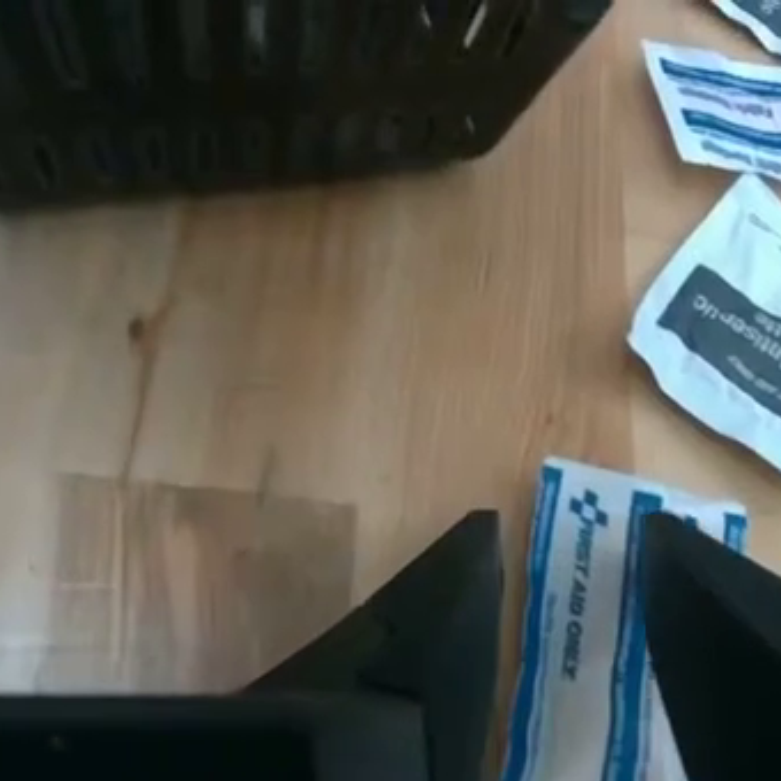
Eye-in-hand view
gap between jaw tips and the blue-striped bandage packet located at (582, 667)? 0.7 inches
